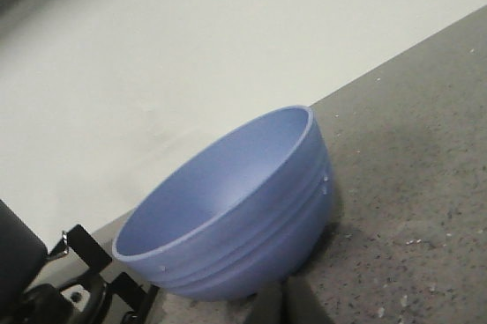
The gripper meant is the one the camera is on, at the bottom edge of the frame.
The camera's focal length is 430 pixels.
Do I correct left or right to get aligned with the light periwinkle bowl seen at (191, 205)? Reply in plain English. Left, as far as I can tell.
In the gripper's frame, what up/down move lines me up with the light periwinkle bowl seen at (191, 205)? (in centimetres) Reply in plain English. It's 5.3 cm down in the gripper's frame.
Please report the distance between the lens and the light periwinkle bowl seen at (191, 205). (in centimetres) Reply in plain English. Its depth is about 33.0 cm.
